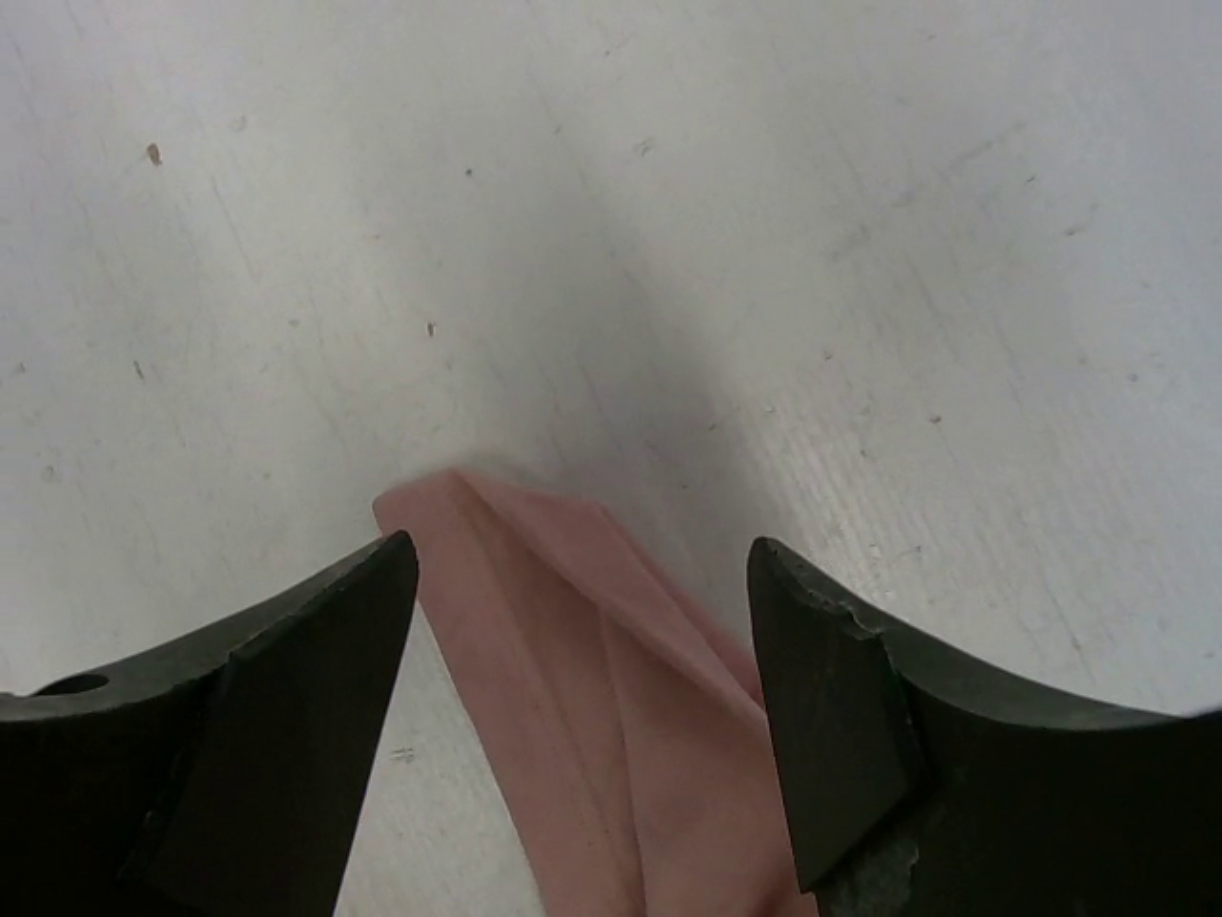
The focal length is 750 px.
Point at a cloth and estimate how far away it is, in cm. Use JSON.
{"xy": [613, 702], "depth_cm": 21.5}
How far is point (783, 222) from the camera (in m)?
0.210
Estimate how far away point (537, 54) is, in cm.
21.7
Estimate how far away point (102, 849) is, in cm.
6.0
